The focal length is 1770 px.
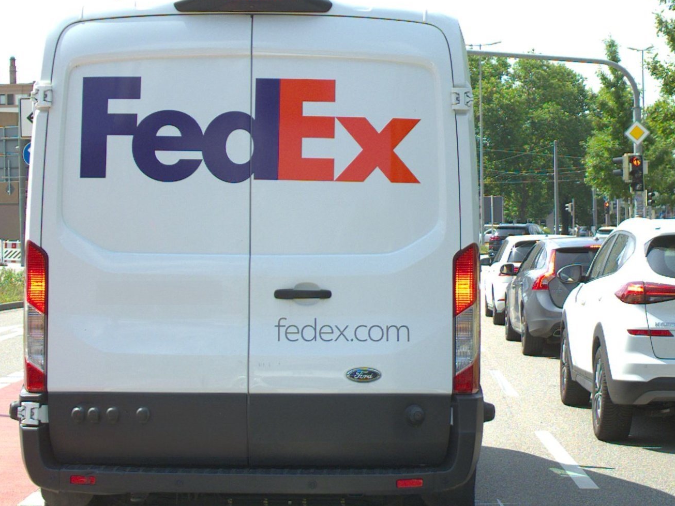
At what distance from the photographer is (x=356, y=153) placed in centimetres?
731

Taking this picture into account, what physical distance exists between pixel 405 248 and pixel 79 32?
5.37 ft

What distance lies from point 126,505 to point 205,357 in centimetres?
110

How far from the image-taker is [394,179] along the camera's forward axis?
24.0 feet

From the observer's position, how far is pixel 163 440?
7311mm

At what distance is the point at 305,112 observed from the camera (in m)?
7.37

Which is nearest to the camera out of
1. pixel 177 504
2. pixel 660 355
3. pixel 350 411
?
pixel 350 411

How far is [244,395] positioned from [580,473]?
179 inches

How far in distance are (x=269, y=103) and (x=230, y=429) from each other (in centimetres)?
136

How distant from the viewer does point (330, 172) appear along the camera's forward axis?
24.0ft

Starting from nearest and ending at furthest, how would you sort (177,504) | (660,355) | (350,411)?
(350,411), (177,504), (660,355)

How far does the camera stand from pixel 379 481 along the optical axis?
7.29 meters

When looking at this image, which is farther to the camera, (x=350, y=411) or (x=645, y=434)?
(x=645, y=434)

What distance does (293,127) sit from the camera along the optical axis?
7.33 metres

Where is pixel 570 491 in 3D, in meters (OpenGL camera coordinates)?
(1.39, -1.41, -10.52)

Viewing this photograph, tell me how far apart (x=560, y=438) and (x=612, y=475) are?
202 cm

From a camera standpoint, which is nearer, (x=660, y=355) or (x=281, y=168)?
(x=281, y=168)

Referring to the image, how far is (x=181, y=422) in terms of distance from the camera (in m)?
7.31

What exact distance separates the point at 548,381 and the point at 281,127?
11.1 meters

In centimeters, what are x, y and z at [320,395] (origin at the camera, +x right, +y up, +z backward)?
(-7, -58, -723)

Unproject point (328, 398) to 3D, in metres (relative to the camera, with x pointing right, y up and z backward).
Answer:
(-0.04, -0.59, -7.25)

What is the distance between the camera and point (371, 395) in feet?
23.7
